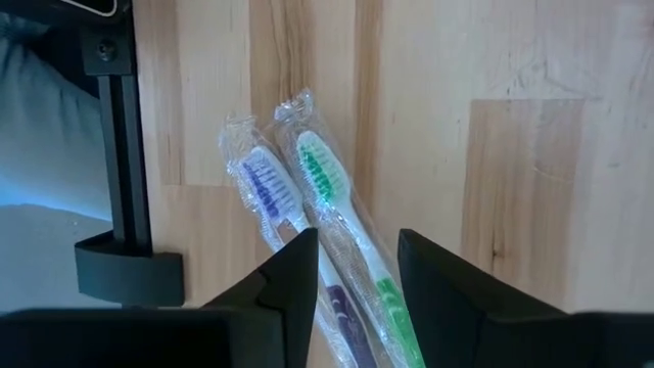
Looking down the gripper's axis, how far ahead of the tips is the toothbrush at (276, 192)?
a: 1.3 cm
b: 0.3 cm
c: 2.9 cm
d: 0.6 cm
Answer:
c
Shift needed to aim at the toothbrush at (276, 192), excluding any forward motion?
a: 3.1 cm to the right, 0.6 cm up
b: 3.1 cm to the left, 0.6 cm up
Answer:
b
